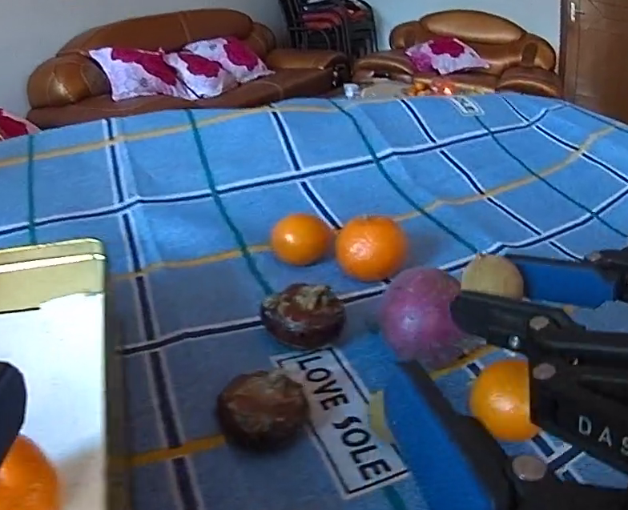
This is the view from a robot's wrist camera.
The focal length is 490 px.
Where in the image do you see a purple fruit, and how far from the camera (in cm)?
(418, 315), 23 centimetres
